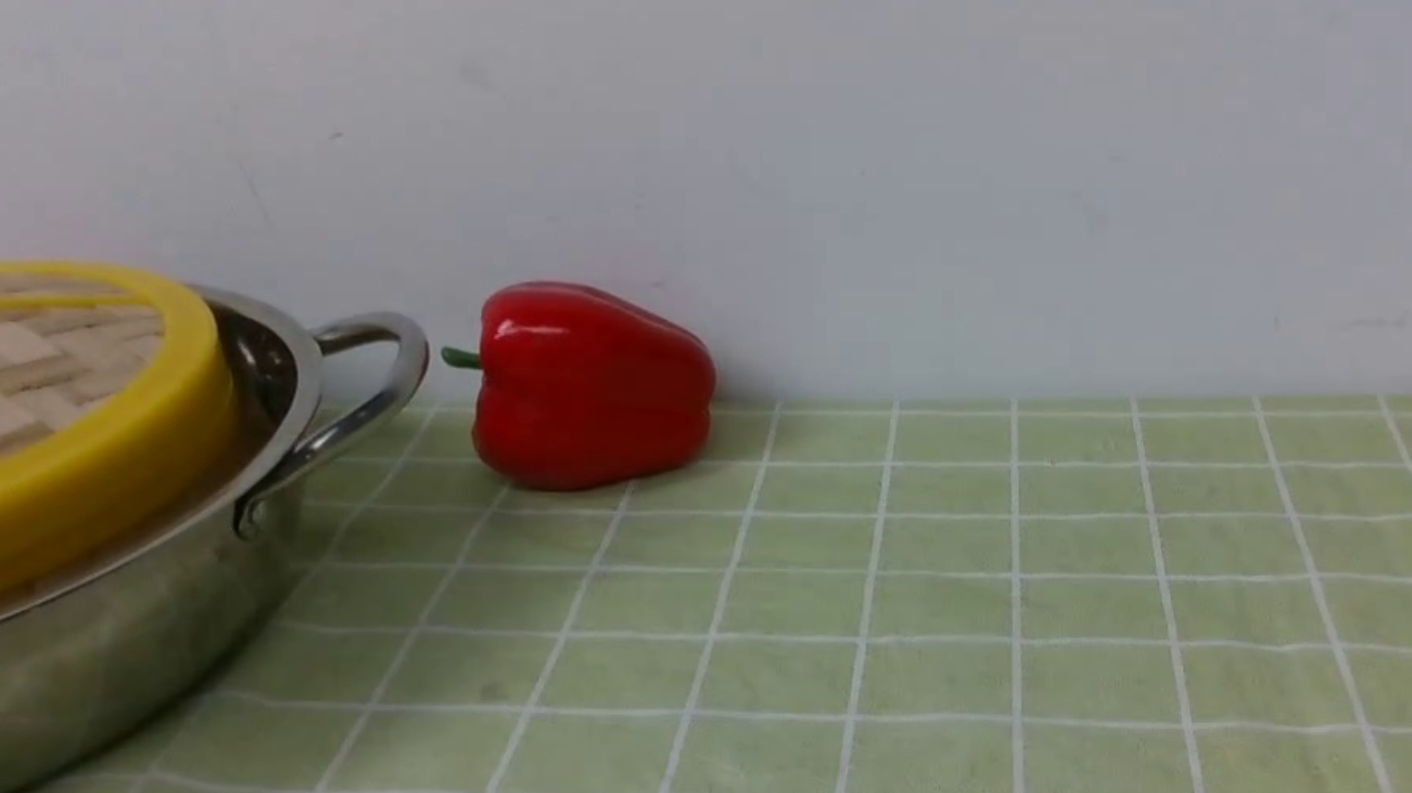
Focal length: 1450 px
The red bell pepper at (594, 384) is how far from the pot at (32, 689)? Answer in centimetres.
Around 20.7 centimetres
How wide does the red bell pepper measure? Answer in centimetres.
Around 8.4 centimetres
